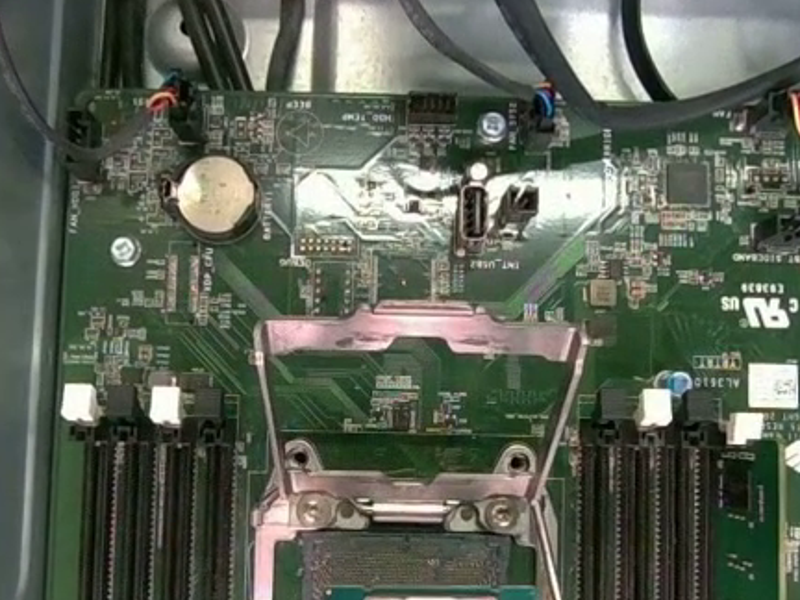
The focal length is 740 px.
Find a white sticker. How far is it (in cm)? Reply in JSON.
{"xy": [771, 382], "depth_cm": 18.9}
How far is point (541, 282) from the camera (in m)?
0.191
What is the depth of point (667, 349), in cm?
19.0
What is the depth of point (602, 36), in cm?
20.9
